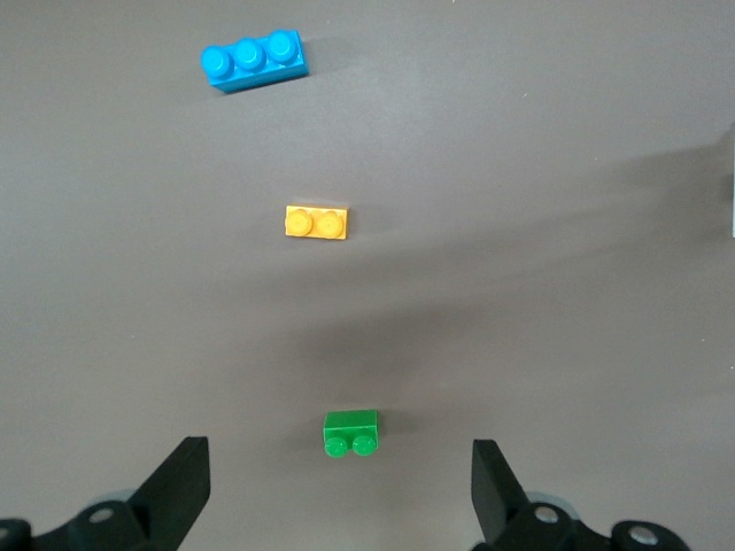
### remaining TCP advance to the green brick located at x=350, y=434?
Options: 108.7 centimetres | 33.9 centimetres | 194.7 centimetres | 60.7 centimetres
33.9 centimetres

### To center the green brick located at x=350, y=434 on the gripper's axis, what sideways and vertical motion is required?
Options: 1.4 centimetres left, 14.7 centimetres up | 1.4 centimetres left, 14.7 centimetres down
1.4 centimetres left, 14.7 centimetres down

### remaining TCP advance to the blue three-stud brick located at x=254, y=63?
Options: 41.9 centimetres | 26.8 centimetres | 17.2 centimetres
26.8 centimetres

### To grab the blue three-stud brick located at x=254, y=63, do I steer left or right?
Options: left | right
left

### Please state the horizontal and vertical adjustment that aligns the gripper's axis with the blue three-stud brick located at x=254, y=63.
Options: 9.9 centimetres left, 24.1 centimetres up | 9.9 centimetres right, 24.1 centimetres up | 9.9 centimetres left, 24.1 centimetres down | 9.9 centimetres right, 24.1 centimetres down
9.9 centimetres left, 24.1 centimetres up

